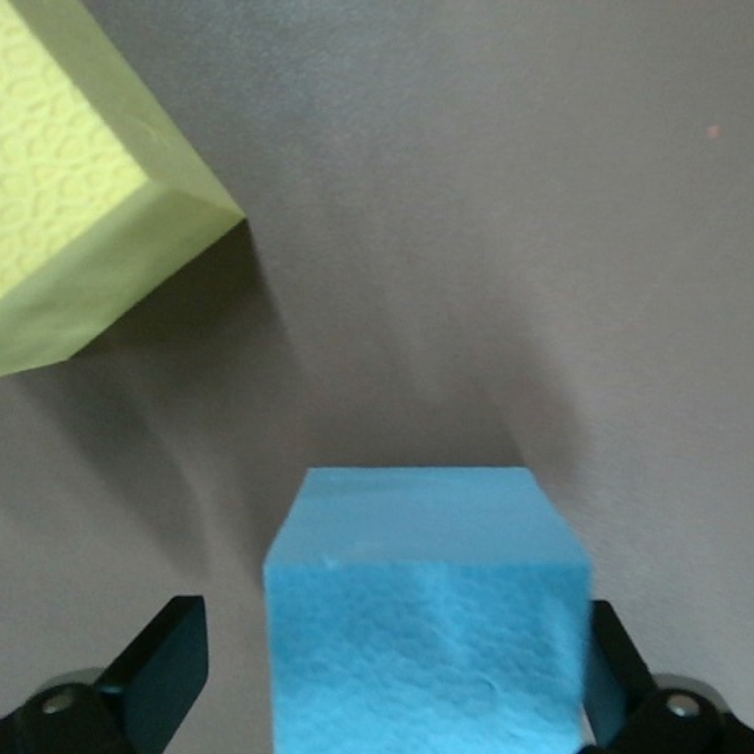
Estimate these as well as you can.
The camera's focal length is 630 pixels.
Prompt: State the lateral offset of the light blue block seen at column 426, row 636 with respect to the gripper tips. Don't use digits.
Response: Right: ten millimetres.

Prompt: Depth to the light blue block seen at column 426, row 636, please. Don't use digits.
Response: One hundred fourteen millimetres.

